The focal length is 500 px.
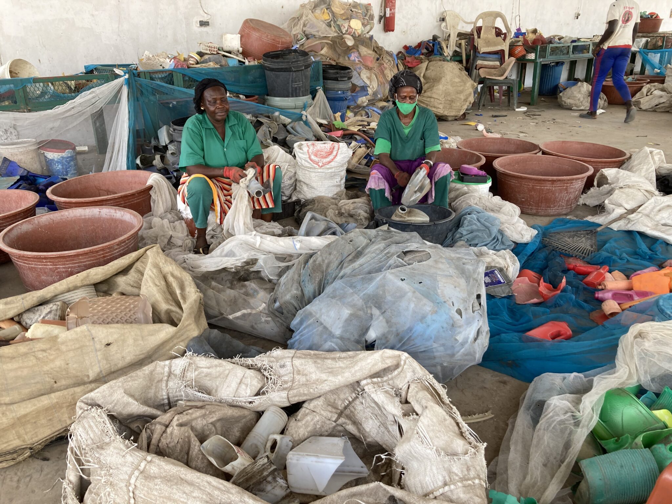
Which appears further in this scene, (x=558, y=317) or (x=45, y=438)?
(x=558, y=317)

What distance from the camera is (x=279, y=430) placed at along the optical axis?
1.75 m

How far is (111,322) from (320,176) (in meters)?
2.19

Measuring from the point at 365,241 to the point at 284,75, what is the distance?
355 centimetres

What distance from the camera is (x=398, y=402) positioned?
5.33ft

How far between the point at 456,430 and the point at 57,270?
1.99m

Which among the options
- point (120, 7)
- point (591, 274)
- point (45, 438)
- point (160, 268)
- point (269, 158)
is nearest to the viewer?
point (45, 438)

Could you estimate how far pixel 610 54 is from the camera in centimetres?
711

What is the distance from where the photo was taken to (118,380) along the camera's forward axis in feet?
5.57

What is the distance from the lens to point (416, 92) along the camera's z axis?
3533 millimetres

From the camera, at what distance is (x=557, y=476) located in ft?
5.08

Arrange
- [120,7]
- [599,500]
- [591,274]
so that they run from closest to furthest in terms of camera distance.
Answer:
1. [599,500]
2. [591,274]
3. [120,7]

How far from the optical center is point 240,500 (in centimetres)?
125

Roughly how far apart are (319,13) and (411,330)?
20.8ft

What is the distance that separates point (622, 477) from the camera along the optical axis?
4.81ft

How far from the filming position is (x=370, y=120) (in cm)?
668

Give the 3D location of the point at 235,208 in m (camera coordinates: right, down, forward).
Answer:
(-0.64, -0.28, 3.18)

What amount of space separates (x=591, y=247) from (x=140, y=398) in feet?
9.55

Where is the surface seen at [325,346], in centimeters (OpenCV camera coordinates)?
(-4, 39, 205)

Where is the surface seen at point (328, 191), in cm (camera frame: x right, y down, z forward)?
(-6, -48, 398)

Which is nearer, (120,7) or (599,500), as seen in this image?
(599,500)

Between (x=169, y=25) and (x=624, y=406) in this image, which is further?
(x=169, y=25)

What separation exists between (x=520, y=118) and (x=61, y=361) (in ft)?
25.9
